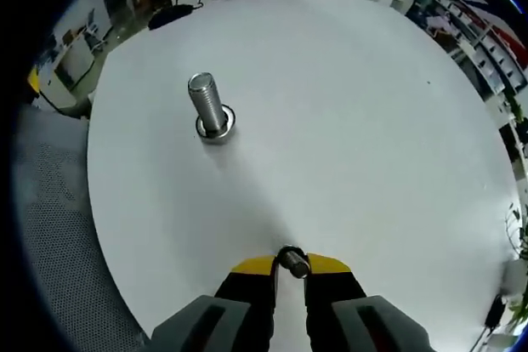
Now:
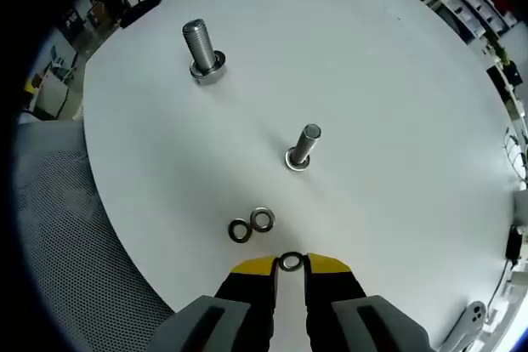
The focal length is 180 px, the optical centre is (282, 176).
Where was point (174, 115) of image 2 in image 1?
[174, 170]
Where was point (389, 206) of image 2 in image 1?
hidden
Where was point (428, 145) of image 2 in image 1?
[428, 240]
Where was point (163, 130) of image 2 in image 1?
[161, 183]
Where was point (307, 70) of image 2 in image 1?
[324, 149]
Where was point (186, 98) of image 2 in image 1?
[189, 153]
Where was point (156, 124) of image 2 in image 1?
[154, 173]
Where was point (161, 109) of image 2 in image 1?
[161, 156]
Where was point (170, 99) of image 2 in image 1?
[172, 147]
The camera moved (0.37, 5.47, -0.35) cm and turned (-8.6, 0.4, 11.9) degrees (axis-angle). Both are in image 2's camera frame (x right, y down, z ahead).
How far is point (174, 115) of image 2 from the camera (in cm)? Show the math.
In image 1: (174, 170)
Lens distortion: too large to triangulate
Depth ≈ 14.9 cm
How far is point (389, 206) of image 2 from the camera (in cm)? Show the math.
In image 1: hidden, so can't triangulate
Depth ≈ 15.1 cm
